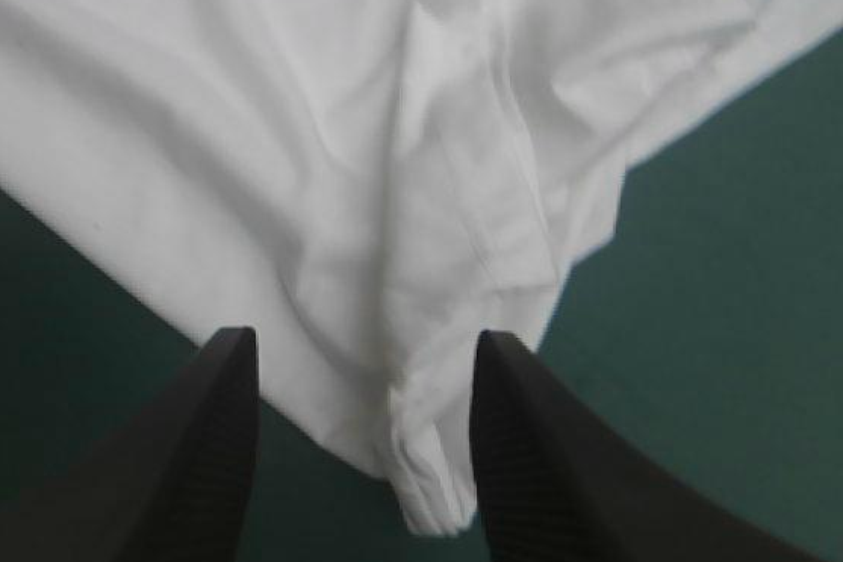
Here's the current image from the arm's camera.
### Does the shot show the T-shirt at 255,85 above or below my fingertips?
The T-shirt at 255,85 appears above the fingertips in the shot.

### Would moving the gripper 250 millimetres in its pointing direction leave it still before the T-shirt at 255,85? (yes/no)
no

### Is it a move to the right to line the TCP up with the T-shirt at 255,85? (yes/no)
no

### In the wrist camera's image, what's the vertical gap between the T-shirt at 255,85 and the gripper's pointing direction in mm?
Jog 10 millimetres up.

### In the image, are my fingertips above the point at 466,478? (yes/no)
Yes.

